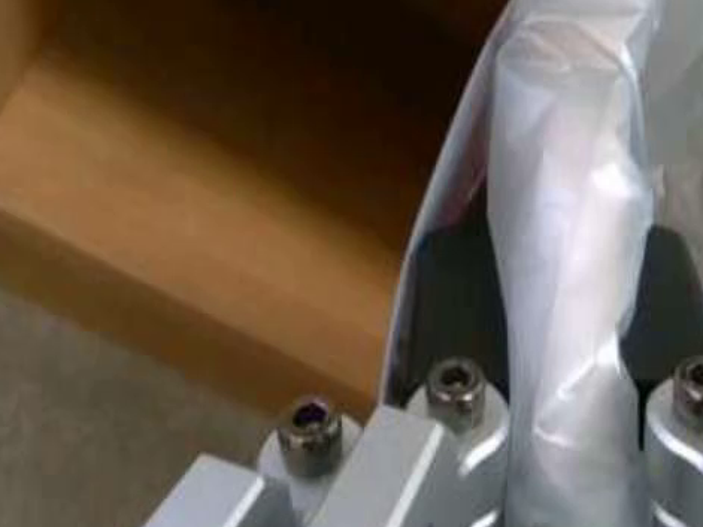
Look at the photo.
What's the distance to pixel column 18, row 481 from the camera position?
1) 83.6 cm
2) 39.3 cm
2

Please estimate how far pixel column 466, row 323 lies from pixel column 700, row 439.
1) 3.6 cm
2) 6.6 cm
1

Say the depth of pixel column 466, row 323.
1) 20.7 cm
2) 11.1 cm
2

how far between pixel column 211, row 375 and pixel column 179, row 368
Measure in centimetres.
1.9 cm

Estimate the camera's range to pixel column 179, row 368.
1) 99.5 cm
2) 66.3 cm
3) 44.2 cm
3

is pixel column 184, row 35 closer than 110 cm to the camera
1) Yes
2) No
1

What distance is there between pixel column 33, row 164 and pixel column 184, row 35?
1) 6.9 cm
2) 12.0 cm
2

